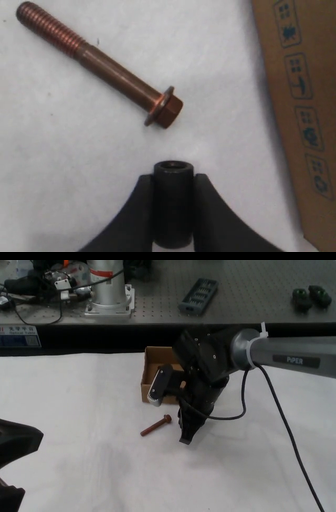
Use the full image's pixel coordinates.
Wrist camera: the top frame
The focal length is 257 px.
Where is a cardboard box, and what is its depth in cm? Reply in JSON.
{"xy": [299, 105], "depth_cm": 10.6}
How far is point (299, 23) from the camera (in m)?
0.093
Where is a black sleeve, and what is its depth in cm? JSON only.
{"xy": [173, 210], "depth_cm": 10.6}
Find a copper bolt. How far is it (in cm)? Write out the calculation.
Location: (100, 63)
Endpoints: (18, 20), (176, 116)
Span in the image = sqrt((176 - 18)^2 + (116 - 20)^2) = 185 px
Real span: about 7.2 cm
Distance from the camera = focal length * real span / span in the image = 257 * 7.2 / 185 = 10.0 cm
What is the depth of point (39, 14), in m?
0.098
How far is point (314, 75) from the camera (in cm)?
9.3
